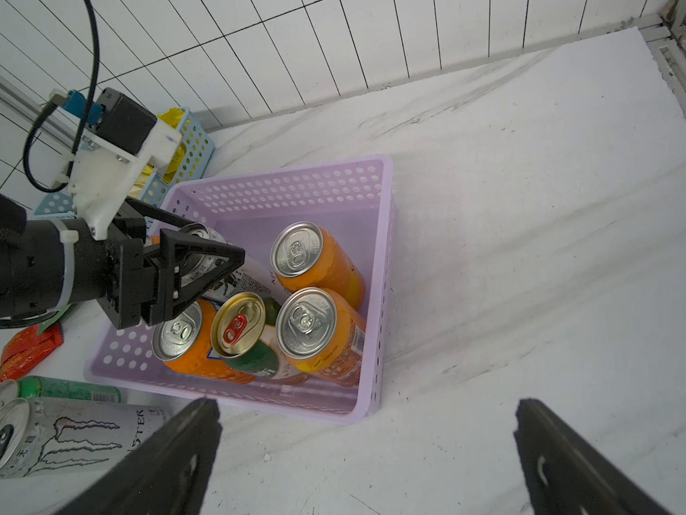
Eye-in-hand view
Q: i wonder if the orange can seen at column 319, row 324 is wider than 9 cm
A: No
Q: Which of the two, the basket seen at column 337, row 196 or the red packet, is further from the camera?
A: The red packet
